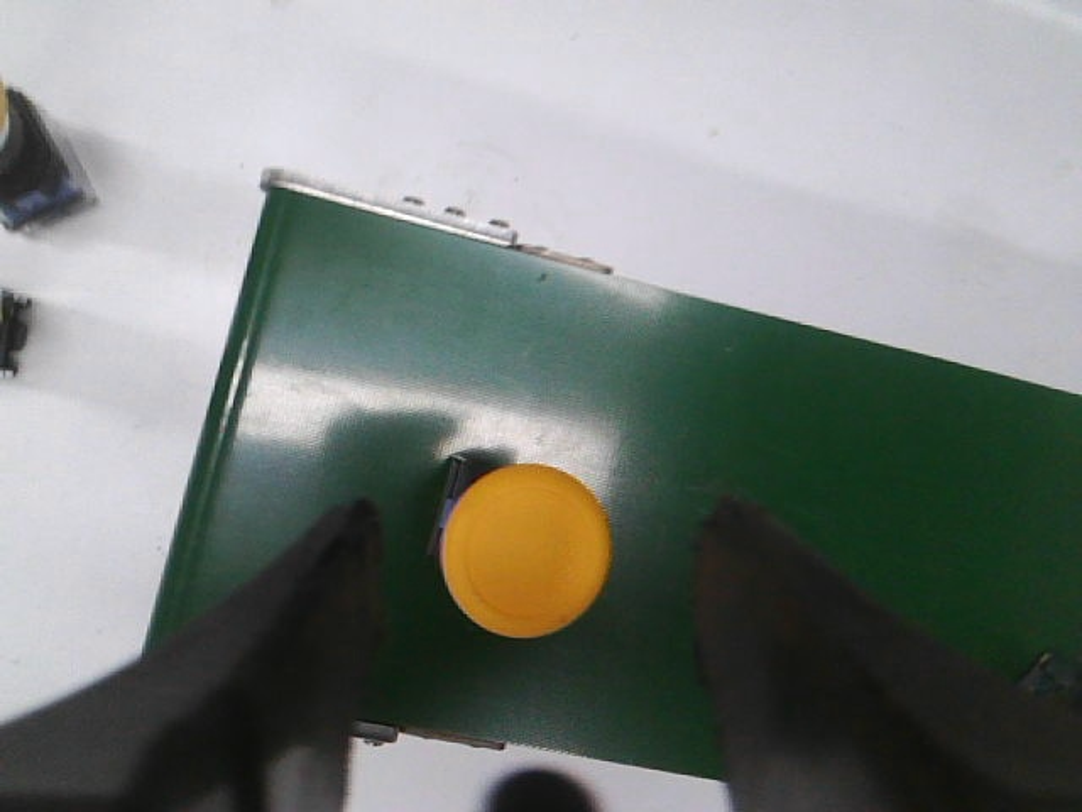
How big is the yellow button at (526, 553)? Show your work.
True span ≈ 3.8 cm
Edge pixels: (526, 464), (526, 636)
Span in pixels = 636 - 464 = 172 px
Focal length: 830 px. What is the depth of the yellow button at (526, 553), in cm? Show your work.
Distance from the camera = focal length × true span / span in pixels = 830 × 3.8 / 172 = 18.3 cm
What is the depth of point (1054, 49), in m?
0.38
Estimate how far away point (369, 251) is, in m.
0.25
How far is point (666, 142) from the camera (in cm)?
34.3
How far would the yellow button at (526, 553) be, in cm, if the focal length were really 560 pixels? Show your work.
Distance from the camera = focal length × true span / span in pixels = 560 × 3.8 / 172 = 12.4 cm
